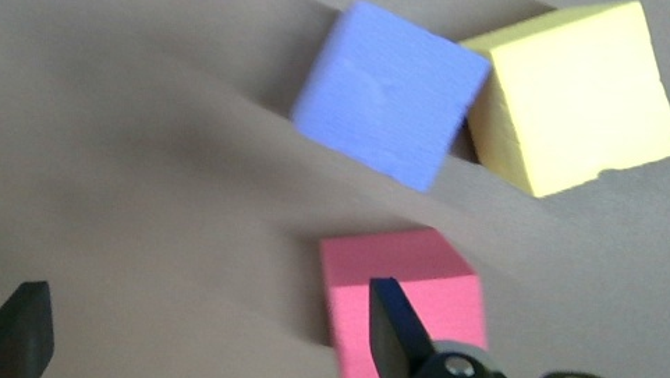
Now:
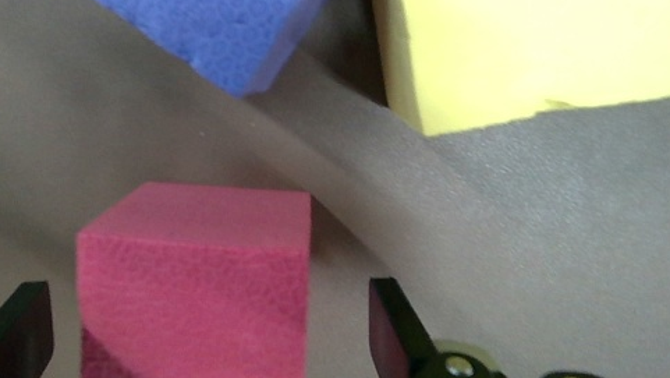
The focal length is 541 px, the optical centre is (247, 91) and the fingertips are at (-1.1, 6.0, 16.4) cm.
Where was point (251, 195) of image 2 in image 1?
[404, 239]
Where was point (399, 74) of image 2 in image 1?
[505, 159]
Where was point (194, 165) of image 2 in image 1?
[343, 217]
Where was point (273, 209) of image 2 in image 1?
[431, 249]
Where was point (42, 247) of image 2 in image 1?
[249, 297]
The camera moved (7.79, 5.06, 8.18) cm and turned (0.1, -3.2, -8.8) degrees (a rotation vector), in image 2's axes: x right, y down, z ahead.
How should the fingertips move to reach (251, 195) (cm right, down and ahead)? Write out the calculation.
Match in image 1: (404, 239)
Lens distortion: small
Corrected for the turn = (404, 239) rotated by (-0.1, 3.2, 8.8) degrees = (412, 268)
Parallax in x = 412 - 251 = 161 px
Pixels from centre = 412 - 247 = 165 px
Depth = (focal length * move right - pixels from centre * move ahead) / parallax = (541 * 7.79 - 165 * 8.18) / 161 = (4214.39 - 1349.7) / 161 = 2864.69 / 161 = 17.8 cm
Right of the camera = (x - centre x) * depth / focal length = (251 - 247) * 17.8 / 541 = 0.1 cm
Down from the camera = (y - centre y) * depth / focal length = (195 - 91) * 17.8 / 541 = 3.4 cm
Offset = (right, down, depth) - fingertips = (0.1, 3.4, 17.8) - (-1.1, 6.0, 16.4) = (1.2, -2.6, 1.4) cm
Between the fingers? no
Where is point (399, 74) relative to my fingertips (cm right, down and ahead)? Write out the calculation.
Match in image 1: (505, 159)
Lens distortion: small
Corrected for the turn = (505, 159) rotated by (-0.1, 3.2, 8.8) degrees = (529, 204)
Parallax in x = 529 - 399 = 130 px
Pixels from centre = 529 - 247 = 282 px
Depth = (focal length * move right - pixels from centre * move ahead) / parallax = (541 * 7.79 - 282 * 8.18) / 130 = (4214.39 - 2306.76) / 130 = 1907.63 / 130 = 14.7 cm
Right of the camera = (x - centre x) * depth / focal length = (399 - 247) * 14.7 / 541 = 4.1 cm
Down from the camera = (y - centre y) * depth / focal length = (74 - 91) * 14.7 / 541 = -0.5 cm
Offset = (right, down, depth) - fingertips = (4.1, -0.5, 14.7) - (-1.1, 6.0, 16.4) = (5.2, -6.5, -1.7) cm
Between the fingers? no
